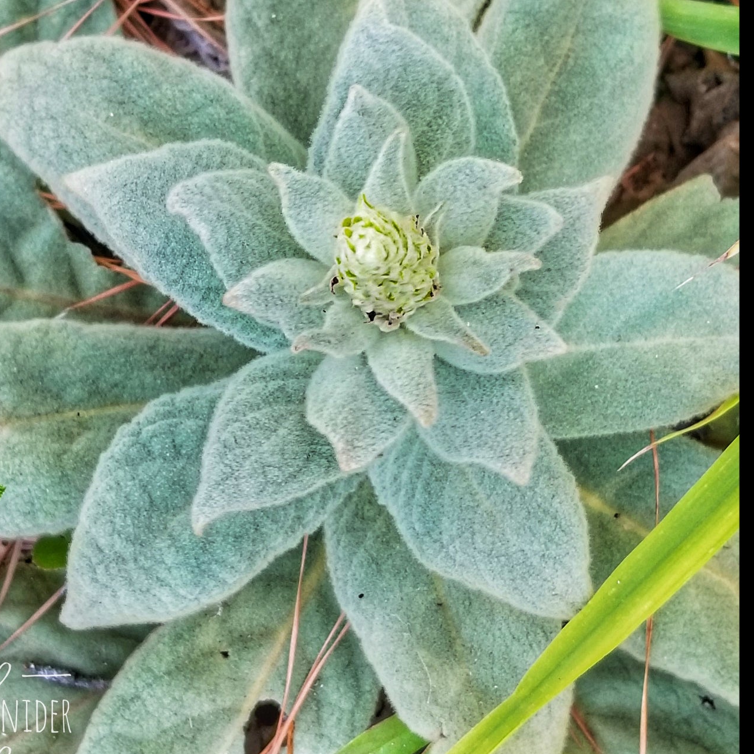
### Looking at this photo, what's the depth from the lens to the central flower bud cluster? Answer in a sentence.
Along the camera's viewing axis, the central flower bud cluster is 43.9 cm out.

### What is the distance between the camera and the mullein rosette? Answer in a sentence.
The mullein rosette lies at roughly 49.2 cm from the camera.

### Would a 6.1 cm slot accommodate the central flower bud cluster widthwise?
yes

